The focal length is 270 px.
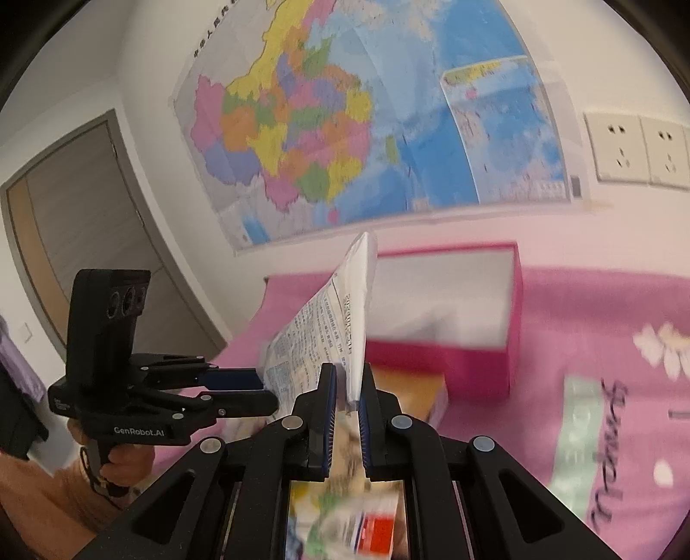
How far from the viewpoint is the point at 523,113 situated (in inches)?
7.98

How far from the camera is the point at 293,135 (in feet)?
1.382

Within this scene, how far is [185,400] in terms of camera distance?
11.5 centimetres

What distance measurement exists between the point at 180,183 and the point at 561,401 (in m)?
1.229

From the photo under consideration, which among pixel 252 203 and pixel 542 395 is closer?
pixel 542 395

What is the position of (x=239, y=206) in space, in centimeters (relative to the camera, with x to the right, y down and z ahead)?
(-29.9, -26.8, 66.7)

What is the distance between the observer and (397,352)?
261 mm

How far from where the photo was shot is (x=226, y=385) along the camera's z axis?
154 millimetres

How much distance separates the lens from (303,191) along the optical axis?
498 mm

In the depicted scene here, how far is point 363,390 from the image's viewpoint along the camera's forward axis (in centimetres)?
10.1

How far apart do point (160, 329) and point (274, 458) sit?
155.6cm

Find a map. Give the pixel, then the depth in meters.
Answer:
(345, 129), 0.360 meters

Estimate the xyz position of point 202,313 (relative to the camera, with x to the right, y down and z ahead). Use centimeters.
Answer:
(-86.1, 6.8, 142.7)

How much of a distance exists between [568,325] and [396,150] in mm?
343

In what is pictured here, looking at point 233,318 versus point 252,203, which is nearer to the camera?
point 252,203

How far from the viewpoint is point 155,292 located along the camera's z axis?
120.1 centimetres

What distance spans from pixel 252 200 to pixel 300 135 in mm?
261

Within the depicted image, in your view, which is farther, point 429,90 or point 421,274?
point 421,274

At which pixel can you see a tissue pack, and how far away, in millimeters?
(410, 388), 247 millimeters
